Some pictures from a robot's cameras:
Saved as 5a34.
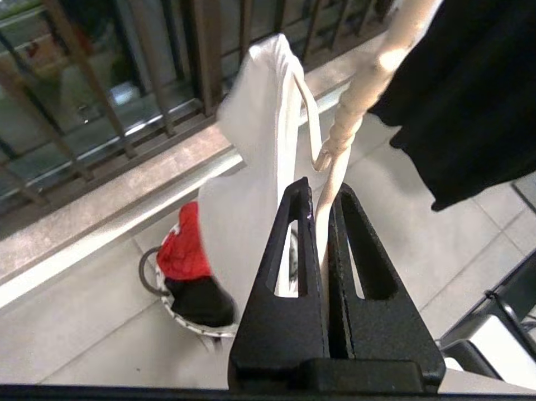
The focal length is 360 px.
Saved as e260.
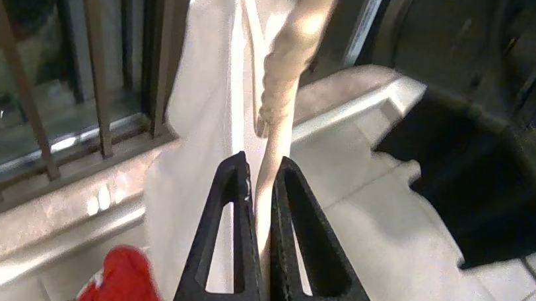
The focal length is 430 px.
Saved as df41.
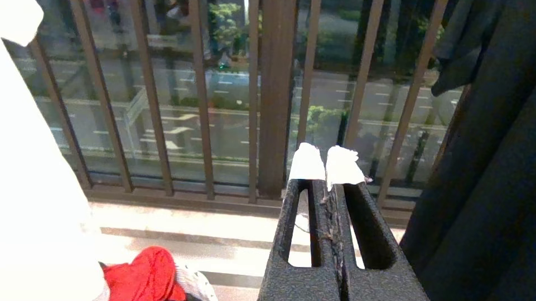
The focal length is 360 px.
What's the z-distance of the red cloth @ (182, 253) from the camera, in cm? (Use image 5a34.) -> 94.8 cm
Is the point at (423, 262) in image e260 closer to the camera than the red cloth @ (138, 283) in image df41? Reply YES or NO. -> NO
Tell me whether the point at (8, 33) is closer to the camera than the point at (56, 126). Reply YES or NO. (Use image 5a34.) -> YES
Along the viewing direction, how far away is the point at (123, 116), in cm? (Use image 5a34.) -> 99.3 cm
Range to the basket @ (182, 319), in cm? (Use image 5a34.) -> 91.9 cm
